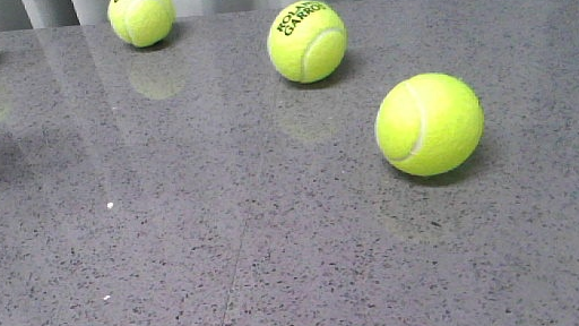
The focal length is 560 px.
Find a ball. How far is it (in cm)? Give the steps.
Location: (429, 121)
Edge pixels: (429, 74), (429, 174)
Apparent size = 174 − 74 = 100 px
Physical size ≈ 6.4 cm
Distance from the camera = focal length × physical size / apparent size = 560 × 6.4 / 100 = 35.8 cm
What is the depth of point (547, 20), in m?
0.519
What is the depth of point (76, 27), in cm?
68.2
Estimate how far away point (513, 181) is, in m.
0.372
